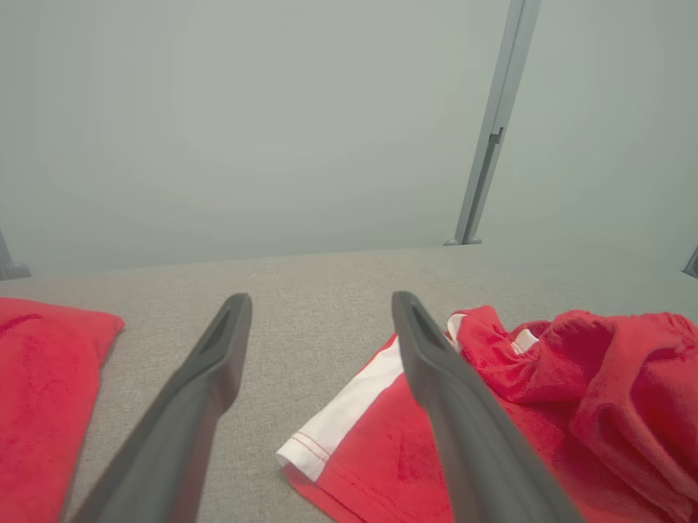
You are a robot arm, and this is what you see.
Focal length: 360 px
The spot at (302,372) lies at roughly 27.6 cm from the camera.
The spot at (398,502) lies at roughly 19.3 cm from the camera.
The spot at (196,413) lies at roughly 6.7 cm from the camera.
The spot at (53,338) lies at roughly 23.8 cm from the camera.
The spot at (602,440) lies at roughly 18.9 cm from the camera.
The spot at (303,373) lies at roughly 27.5 cm from the camera.
